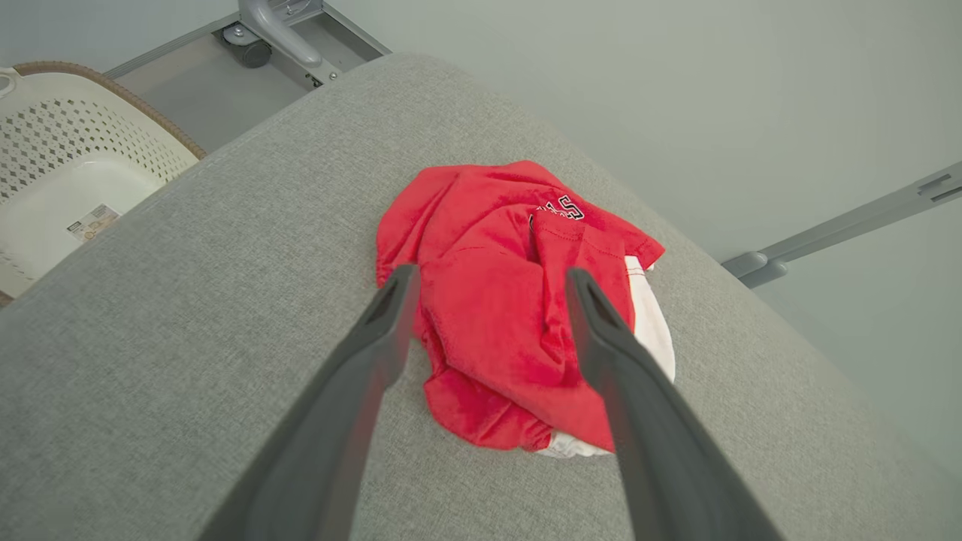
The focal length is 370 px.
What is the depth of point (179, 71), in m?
0.579
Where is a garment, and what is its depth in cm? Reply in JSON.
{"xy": [511, 324], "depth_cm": 19.7}
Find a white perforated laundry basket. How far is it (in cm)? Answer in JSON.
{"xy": [68, 173], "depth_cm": 46.5}
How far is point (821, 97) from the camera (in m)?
0.440
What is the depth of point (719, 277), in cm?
34.9
